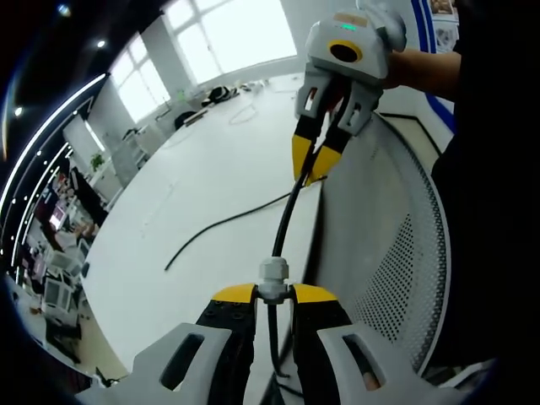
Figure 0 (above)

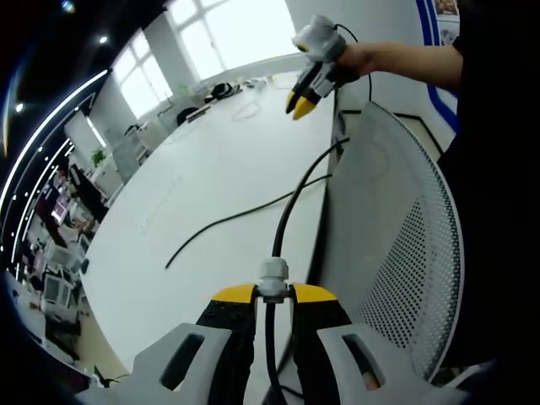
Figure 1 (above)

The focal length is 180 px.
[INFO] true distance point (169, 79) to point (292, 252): 3247 millimeters
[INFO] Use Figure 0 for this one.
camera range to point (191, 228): 475 millimeters
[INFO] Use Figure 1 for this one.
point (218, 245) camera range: 401 millimeters
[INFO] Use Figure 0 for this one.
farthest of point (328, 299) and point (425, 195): Point (425, 195)
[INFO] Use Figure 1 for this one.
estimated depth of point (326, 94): 270 millimeters
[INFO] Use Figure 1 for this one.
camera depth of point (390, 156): 186 millimeters
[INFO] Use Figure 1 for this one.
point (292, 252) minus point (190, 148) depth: -476 millimeters
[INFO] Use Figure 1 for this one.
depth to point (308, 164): 487 millimeters
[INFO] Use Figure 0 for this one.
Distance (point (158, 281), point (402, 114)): 2826 millimeters
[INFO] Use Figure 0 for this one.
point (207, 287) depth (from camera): 348 millimeters
